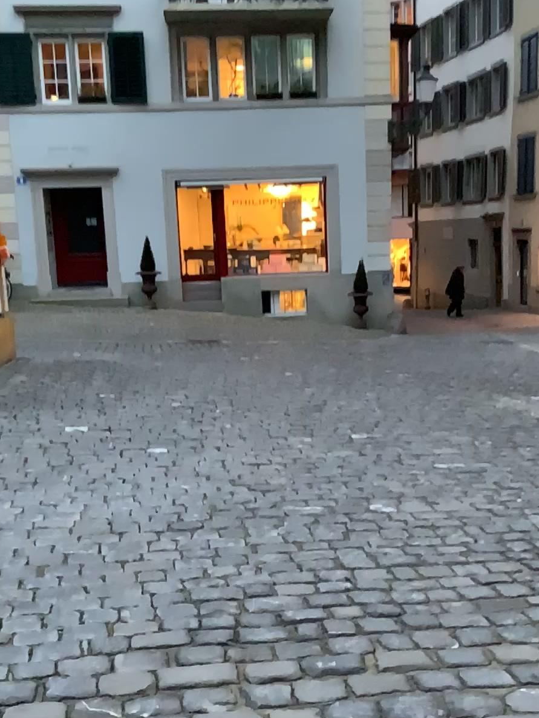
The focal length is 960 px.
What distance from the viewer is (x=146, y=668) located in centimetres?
282

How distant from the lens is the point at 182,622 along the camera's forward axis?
315 centimetres

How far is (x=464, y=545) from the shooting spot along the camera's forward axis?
12.9ft

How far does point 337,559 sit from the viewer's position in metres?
3.77

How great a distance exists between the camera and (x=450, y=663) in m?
2.82

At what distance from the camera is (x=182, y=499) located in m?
4.58

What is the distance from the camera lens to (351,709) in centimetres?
255

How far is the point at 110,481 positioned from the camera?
491cm

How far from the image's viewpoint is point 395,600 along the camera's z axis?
3.34 m
